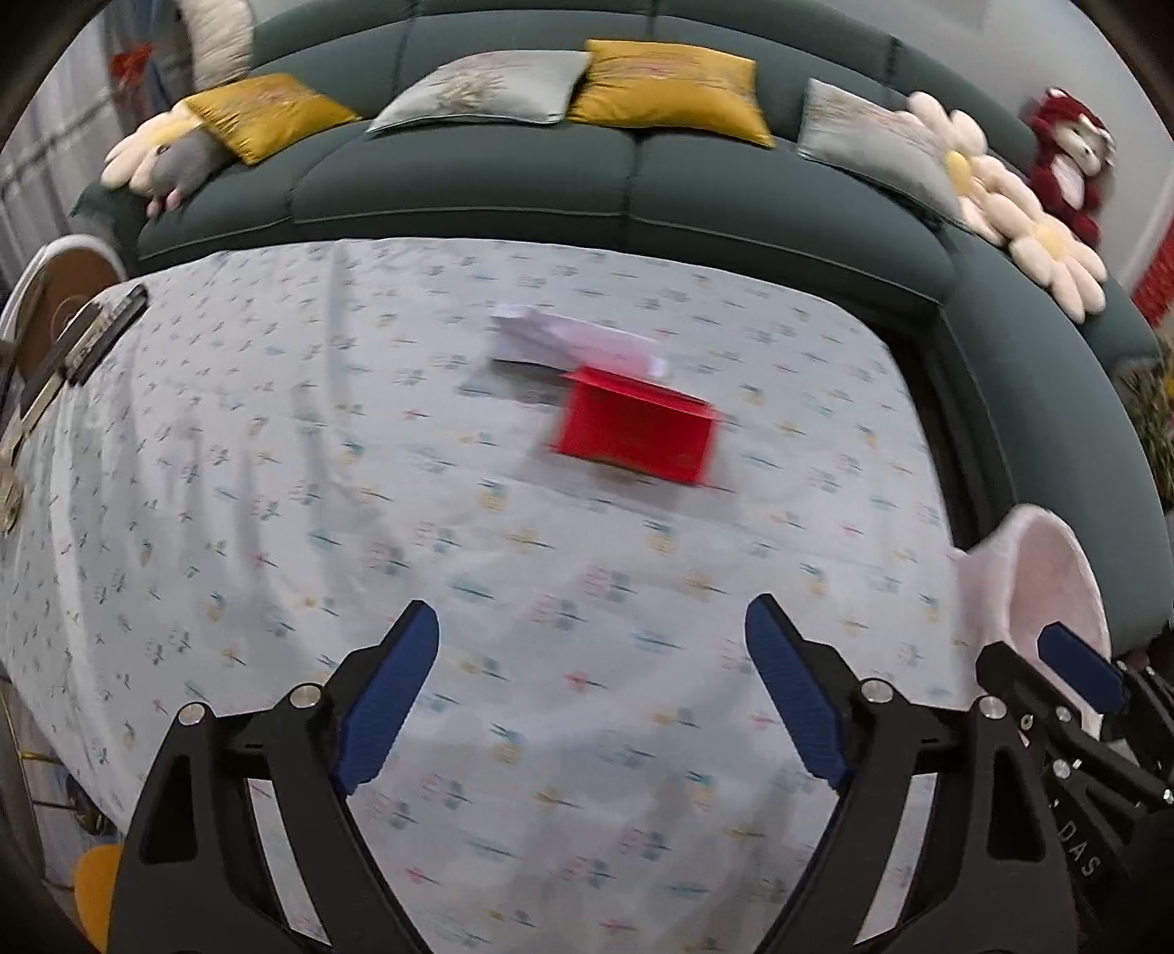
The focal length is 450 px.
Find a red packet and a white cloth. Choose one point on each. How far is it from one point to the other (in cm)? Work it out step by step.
Red packet: at (625, 422), depth: about 26.8 cm
White cloth: at (303, 448), depth: about 25.9 cm
Difference in the image plane: about 21.3 cm
Depth difference = 26.8 - 25.9 = 0.9 cm
Total distance = sqrt(difference in the image plane^2 + depth difference^2) = sqrt(21.3^2 + 0.9^2) = 21.3 cm
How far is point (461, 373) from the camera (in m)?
0.30
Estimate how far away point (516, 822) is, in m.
0.17
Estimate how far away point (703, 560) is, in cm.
24.2
